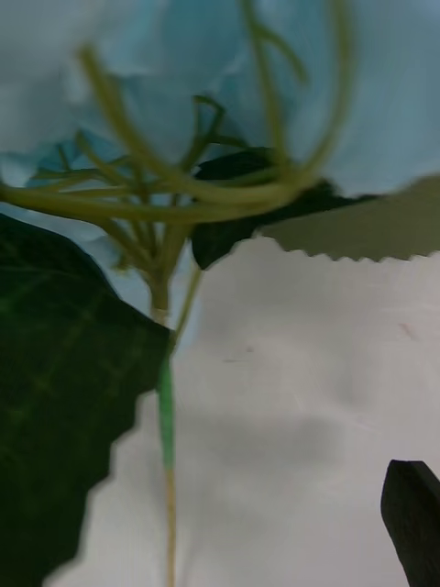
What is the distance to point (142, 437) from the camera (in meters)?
0.139

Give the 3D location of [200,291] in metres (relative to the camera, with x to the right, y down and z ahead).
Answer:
(-0.005, -0.001, 0.118)

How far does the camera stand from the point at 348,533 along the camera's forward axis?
0.136 meters

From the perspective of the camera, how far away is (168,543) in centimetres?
15.3

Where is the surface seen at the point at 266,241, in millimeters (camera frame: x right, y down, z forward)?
(15, -16, 110)

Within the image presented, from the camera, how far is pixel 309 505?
0.136 meters

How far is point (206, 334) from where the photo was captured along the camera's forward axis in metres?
0.122

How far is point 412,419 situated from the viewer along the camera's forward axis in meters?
0.119

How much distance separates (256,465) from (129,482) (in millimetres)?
53

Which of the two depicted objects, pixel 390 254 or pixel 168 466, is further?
pixel 168 466

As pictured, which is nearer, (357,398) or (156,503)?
(357,398)

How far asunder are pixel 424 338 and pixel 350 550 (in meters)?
0.091

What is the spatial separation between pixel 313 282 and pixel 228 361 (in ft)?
0.128

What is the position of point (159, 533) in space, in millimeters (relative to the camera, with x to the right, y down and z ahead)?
(-24, 102, 152)

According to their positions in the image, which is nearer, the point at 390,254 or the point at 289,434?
the point at 390,254

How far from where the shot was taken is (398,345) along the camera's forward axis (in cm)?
11.2

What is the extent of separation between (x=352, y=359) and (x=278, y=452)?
0.045 metres

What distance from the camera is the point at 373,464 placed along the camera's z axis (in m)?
0.126

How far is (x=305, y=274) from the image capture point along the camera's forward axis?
111 millimetres

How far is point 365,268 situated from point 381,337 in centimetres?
2.3

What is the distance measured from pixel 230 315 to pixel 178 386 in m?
0.034
